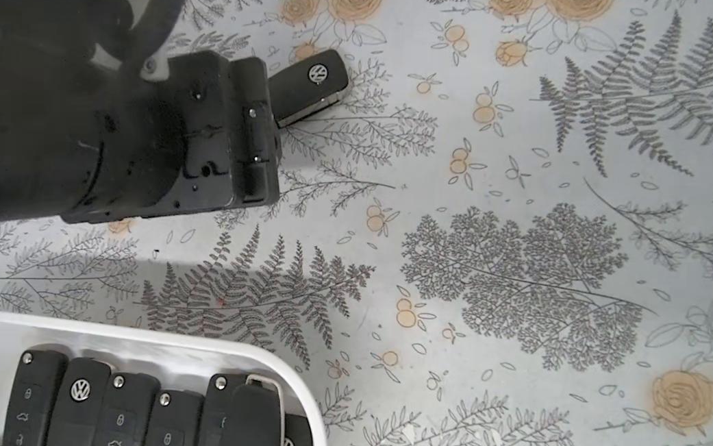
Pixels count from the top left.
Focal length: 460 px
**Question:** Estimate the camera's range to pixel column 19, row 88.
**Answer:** 5.1 inches

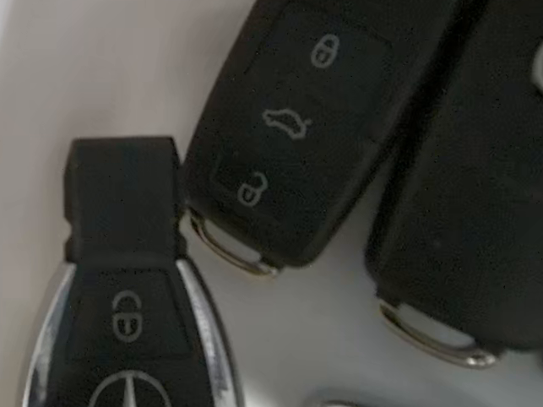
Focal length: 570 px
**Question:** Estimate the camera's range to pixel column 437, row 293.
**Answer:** 4.4 inches

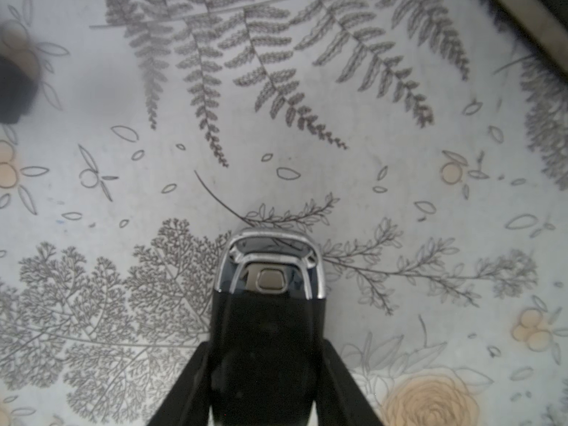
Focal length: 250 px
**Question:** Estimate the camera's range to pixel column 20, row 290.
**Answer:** 3.4 inches

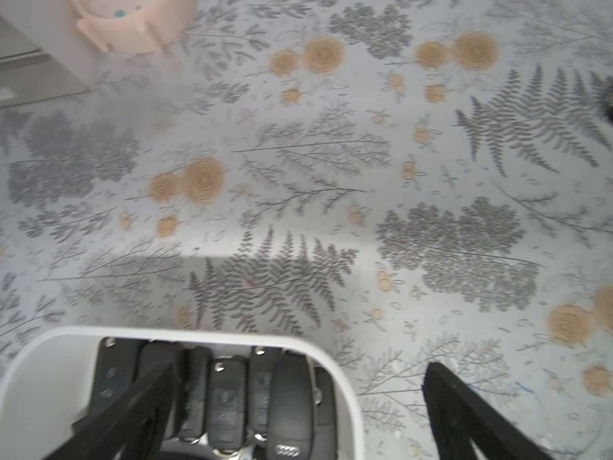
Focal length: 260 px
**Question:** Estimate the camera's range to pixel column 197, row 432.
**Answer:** 7.9 inches

